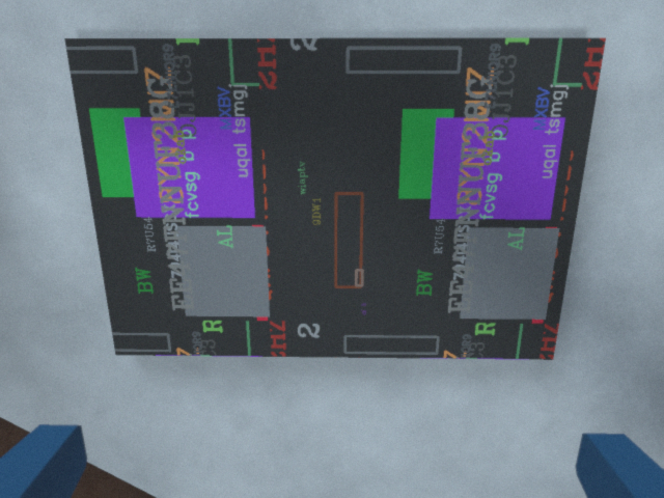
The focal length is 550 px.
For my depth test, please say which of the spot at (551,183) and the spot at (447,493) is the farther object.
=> the spot at (447,493)
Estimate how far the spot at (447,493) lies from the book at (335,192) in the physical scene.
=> 21.6 cm
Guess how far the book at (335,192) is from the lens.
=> 26.4 cm
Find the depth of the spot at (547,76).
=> 24.4 cm
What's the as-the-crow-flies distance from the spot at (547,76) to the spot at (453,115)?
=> 4.3 cm
